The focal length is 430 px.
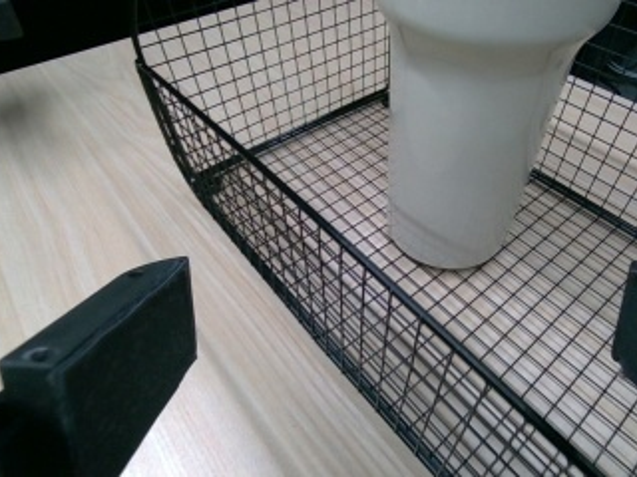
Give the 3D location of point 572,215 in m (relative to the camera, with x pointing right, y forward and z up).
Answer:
(0.175, 0.283, 0.016)

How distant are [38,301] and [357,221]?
202 millimetres

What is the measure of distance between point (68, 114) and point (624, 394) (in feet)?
1.568

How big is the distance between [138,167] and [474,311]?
0.908 feet

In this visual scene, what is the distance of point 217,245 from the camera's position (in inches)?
11.64

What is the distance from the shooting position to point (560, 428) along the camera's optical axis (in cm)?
19.5

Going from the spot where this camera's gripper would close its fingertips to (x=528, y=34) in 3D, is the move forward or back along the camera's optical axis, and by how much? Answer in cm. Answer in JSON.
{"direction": "forward", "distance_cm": 3.2}

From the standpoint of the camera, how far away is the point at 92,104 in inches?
16.84

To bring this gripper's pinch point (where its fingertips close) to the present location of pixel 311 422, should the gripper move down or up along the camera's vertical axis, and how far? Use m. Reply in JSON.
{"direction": "down", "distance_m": 0.084}

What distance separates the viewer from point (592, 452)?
188 millimetres

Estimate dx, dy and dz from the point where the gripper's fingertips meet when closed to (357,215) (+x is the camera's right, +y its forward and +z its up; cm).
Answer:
(0.8, 19.0, 2.2)

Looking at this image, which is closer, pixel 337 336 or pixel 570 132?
pixel 337 336

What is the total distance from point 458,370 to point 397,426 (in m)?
0.044

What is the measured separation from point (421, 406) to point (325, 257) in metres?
0.109

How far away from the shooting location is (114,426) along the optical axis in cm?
6.8

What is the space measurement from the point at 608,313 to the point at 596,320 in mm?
10

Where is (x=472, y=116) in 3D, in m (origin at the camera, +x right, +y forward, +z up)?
(0.064, 0.174, 0.051)

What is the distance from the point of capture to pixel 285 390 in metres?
0.225

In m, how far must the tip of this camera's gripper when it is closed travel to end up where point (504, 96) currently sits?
0.100

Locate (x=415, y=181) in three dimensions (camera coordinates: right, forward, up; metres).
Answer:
(0.050, 0.217, 0.029)

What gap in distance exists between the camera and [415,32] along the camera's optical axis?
160 millimetres

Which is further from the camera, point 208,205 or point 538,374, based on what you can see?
point 208,205

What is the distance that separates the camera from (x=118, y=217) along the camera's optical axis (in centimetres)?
32.1

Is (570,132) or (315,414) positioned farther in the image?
(570,132)

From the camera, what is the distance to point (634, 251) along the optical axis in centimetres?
26.0
